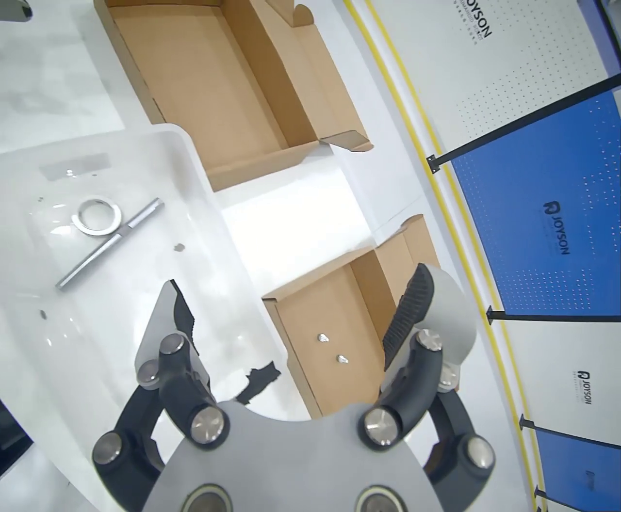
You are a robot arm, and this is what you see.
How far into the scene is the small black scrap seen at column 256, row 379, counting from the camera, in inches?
~13.3 inches

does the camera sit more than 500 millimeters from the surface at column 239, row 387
No

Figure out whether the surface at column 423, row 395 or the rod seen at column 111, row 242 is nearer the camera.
The surface at column 423, row 395

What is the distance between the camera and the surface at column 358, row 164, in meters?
~1.263 meters

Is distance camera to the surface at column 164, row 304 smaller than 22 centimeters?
Yes

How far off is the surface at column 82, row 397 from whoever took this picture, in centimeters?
~24.0 centimeters

